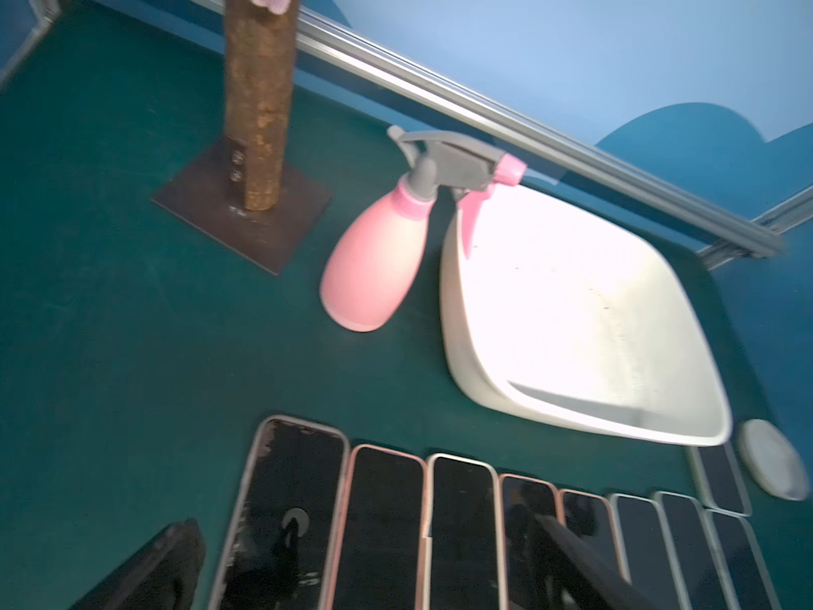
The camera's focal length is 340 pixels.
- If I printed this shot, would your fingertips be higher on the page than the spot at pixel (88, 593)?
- yes
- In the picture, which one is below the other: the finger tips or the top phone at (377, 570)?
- the top phone at (377, 570)
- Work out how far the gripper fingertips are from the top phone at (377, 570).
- 0.214 meters
